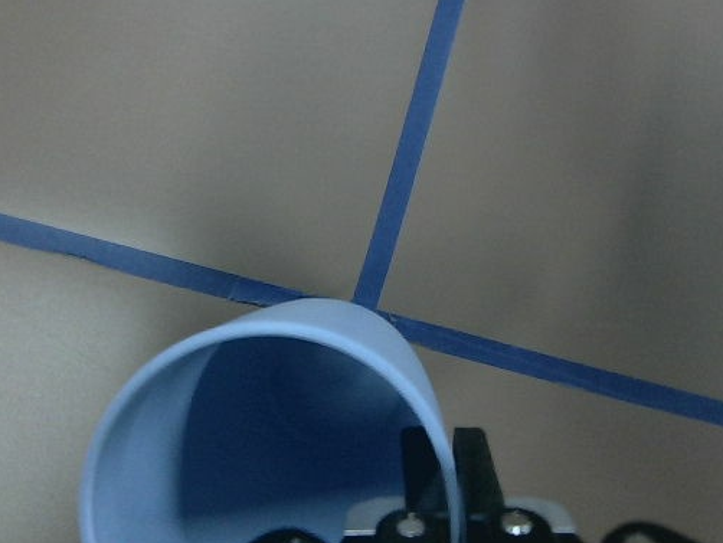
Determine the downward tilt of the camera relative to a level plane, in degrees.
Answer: 87
